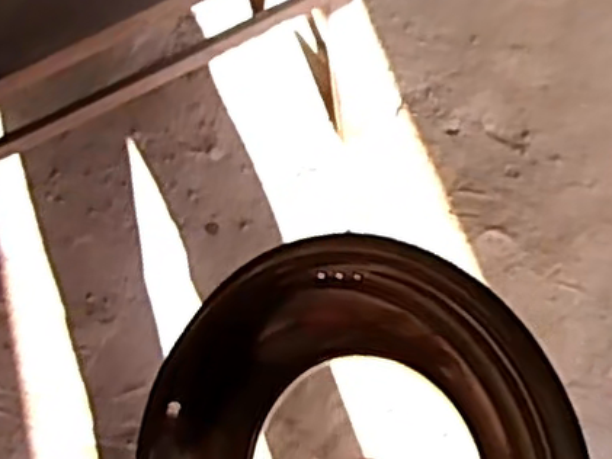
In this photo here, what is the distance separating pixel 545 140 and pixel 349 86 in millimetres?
359

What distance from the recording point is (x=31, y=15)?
44.87 inches

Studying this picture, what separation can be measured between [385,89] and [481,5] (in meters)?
0.262

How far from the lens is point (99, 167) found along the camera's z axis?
158.2 centimetres

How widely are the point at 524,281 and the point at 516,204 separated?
0.457 ft

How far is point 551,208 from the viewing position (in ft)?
5.137

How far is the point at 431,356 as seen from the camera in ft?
1.646

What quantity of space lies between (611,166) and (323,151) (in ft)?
1.619

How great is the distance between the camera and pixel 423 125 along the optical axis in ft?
5.437

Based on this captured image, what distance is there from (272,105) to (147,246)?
33.6 centimetres

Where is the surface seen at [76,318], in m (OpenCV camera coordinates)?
(-0.376, 0.145, 1.484)

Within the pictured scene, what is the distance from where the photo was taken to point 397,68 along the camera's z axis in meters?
1.713

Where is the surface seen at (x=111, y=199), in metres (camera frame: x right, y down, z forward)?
(-0.339, -0.052, 1.567)

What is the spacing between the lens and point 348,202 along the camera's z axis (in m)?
1.571

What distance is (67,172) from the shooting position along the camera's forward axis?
61.93 inches

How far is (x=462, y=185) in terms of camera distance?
160.4 cm

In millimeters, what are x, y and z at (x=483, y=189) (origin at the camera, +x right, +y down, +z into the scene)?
(305, -71, 1595)
